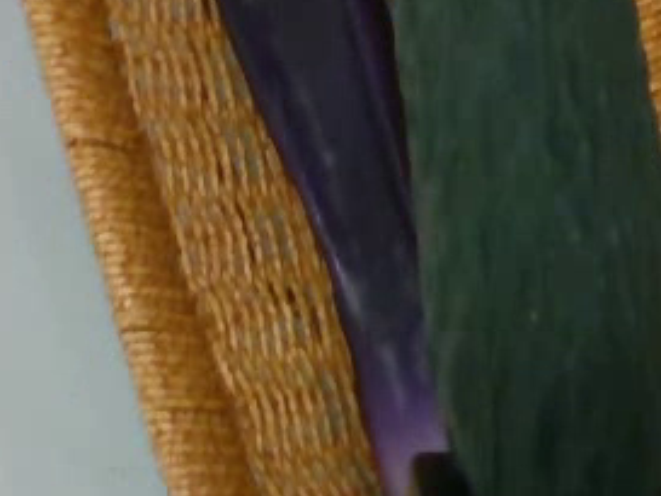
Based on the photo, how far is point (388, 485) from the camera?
0.346 m

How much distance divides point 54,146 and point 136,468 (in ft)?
0.335

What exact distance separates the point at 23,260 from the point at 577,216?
0.316 m

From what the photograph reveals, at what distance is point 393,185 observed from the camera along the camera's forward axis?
13.59 inches

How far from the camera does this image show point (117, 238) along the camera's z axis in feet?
1.110

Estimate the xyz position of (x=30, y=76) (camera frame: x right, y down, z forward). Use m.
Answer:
(-0.092, -0.053, 0.456)

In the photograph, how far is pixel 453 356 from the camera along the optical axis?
172 mm

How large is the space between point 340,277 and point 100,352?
12.8 cm

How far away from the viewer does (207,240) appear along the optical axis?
35.9 centimetres

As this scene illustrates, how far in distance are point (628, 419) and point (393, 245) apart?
17.9cm

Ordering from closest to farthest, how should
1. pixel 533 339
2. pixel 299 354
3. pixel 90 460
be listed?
pixel 533 339
pixel 299 354
pixel 90 460

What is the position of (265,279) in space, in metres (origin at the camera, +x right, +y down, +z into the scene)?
(-0.016, 0.008, 0.368)

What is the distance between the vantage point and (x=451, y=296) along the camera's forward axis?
0.566 feet

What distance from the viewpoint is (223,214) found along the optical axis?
0.367 m

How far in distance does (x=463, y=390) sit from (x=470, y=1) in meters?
0.045

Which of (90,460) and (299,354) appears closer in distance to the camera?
(299,354)

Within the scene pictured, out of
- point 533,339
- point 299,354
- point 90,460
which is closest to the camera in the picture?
point 533,339

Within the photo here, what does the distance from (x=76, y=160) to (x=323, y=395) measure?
83mm

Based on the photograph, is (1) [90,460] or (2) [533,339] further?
(1) [90,460]

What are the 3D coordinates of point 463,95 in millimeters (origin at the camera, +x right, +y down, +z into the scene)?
(15, -18, 171)

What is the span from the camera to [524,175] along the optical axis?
16.8 centimetres

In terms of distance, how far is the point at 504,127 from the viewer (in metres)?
0.169

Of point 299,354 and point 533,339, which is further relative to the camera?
point 299,354
